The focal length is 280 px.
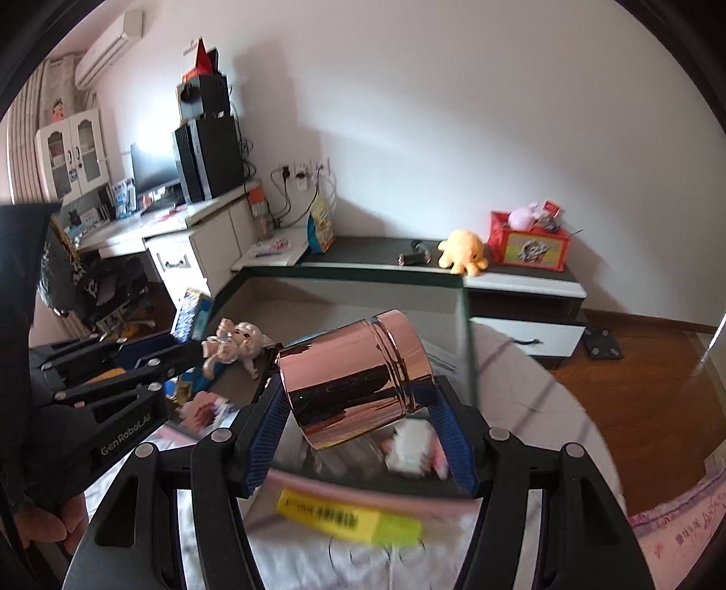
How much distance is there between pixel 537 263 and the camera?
97.2 cm

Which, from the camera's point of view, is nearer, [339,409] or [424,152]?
[339,409]

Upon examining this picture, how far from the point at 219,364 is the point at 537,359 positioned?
1.223 meters

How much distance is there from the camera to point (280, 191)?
1229 millimetres

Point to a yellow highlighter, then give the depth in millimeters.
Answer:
(349, 518), 149 millimeters

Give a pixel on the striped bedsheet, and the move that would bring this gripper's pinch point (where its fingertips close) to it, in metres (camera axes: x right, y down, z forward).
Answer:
(544,408), offset (0.171, 0.053, 0.075)

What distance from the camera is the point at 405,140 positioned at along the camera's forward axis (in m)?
1.004

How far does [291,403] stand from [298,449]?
0.388 ft

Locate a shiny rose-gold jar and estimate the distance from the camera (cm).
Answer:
[356, 376], 9.7 cm

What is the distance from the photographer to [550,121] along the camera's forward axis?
30.19 inches

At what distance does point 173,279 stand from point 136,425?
117.1cm

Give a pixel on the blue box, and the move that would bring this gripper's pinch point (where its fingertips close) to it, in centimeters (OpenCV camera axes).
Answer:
(190, 317), offset (-12.2, -3.2, 4.8)

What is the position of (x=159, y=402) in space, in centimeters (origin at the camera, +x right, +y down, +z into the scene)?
(-9.2, 4.3, 10.1)

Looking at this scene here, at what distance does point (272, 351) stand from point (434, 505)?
213 mm

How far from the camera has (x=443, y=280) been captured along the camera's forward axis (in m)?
0.303

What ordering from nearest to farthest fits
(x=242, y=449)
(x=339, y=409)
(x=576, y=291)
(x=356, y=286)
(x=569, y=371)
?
(x=242, y=449)
(x=339, y=409)
(x=356, y=286)
(x=576, y=291)
(x=569, y=371)

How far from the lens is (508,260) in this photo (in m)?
1.005

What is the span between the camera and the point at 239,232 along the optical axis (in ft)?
3.735

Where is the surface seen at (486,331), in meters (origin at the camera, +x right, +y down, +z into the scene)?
(0.149, 0.023, 0.298)

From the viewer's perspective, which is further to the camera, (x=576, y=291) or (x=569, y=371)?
(x=569, y=371)

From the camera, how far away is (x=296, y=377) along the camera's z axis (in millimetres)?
96
